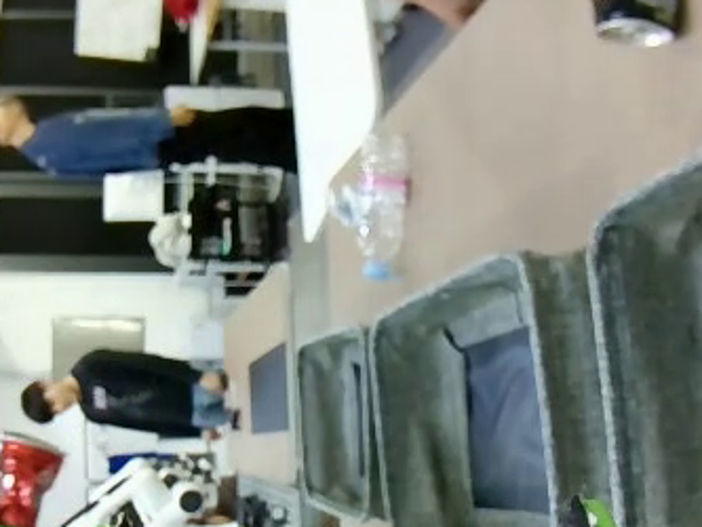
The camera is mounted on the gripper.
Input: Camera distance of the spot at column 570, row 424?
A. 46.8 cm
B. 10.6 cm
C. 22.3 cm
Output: A
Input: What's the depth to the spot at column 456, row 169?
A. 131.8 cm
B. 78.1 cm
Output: B
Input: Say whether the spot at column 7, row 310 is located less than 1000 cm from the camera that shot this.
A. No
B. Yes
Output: B
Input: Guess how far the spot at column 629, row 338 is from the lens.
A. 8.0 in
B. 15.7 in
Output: B
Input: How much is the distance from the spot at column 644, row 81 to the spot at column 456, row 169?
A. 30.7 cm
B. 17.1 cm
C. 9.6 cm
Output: A
